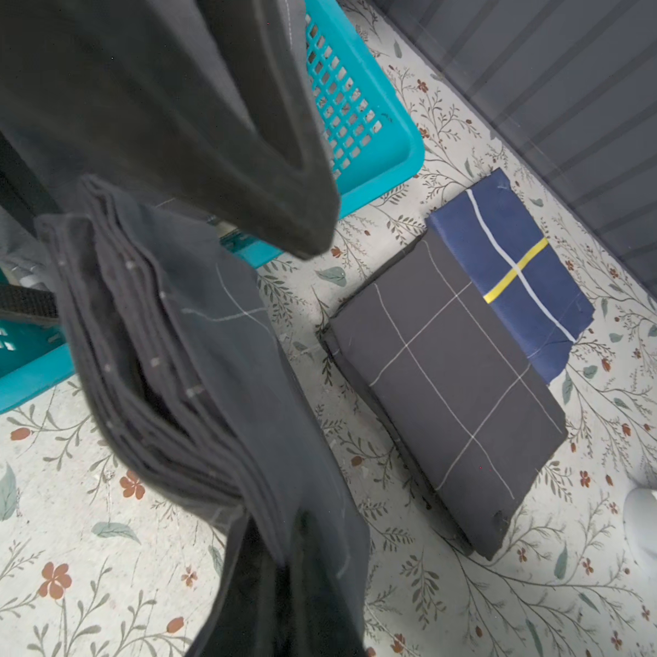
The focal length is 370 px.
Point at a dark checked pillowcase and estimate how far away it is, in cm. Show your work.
Location: (418, 340)
Opposite edges: (371, 278), (525, 494)
Apparent size = √((525 − 371)² + (494 − 278)²) = 265 px
Physical size ≈ 23.5 cm
Distance from the camera = focal length × physical size / apparent size = 370 × 23.5 / 265 = 32.8 cm
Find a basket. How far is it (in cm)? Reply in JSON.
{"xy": [374, 138], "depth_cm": 31.0}
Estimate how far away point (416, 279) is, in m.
0.359
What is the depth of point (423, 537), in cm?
31.0
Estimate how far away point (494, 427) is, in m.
0.346
